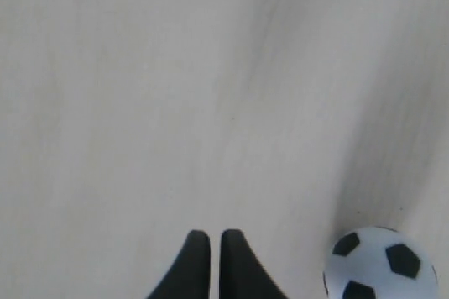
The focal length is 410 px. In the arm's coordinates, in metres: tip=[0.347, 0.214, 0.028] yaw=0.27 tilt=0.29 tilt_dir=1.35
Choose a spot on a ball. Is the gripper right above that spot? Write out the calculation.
Ball: at (381, 280)
Where the gripper would land: (205, 228)
Gap right in the picture ≈ 0.049 m
Gap up in the picture ≈ -0.006 m
Picture right, in the arm's axes = (cos(yaw), sin(yaw)) = (cos(0.27), sin(0.27)) = (0.964, 0.267)
Picture up, in the arm's axes = (-sin(yaw), cos(yaw)) = (-0.267, 0.964)
Move = gap right × picture right + gap up × picture up = 0.049 × (0.964, 0.267) + (-0.006) × (-0.267, 0.964) = (0.049, 0.007) m
Target = tip + move = (0.347, 0.214) + (0.049, 0.007) = (0.396, 0.221) m
Distance to move = √(0.049² + 0.007²) = 0.049 m
Lined up (within 0.02 m)? 0.049 ≥ 0.02, so no
